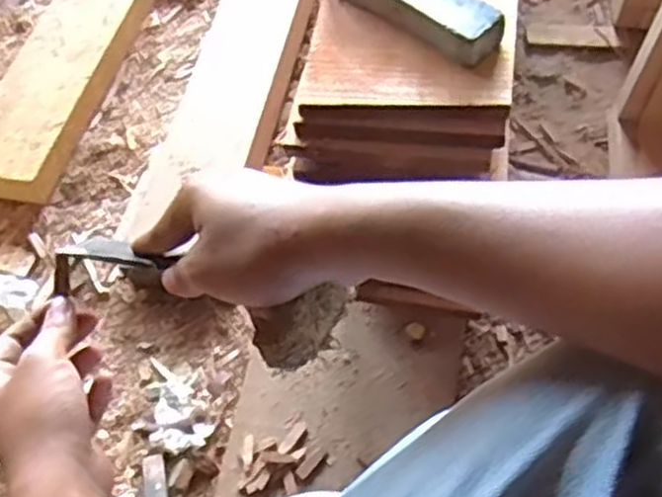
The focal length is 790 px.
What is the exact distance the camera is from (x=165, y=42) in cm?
145.9

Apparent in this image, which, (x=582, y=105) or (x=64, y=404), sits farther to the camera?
(x=582, y=105)

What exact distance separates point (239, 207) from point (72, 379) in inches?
5.94

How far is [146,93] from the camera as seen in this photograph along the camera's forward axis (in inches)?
55.03

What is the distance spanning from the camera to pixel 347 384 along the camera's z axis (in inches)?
39.70

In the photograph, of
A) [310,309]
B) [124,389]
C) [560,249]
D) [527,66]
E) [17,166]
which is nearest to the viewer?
[560,249]

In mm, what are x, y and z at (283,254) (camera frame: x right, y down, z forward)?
(-21, 3, 352)

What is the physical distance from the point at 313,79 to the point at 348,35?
0.228 ft

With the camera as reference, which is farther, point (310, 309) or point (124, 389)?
point (124, 389)

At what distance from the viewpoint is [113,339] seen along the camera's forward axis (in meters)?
1.138

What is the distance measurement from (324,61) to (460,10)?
13.9 centimetres

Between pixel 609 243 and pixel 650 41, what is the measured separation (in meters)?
0.993

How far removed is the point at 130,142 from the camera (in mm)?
1334

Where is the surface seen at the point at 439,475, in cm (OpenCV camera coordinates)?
(4.3, 9.1, 31.1)

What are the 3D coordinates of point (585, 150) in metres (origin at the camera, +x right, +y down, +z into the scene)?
(0.409, -0.156, 1.266)

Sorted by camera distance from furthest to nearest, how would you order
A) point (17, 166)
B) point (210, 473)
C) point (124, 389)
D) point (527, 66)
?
point (527, 66), point (17, 166), point (124, 389), point (210, 473)

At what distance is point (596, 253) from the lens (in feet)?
0.897

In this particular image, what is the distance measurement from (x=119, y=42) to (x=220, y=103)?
0.270 metres

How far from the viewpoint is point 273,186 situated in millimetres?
374

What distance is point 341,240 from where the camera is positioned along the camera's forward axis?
33.7 centimetres

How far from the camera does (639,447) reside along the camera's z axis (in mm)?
266

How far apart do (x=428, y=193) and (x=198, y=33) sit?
1.220 metres
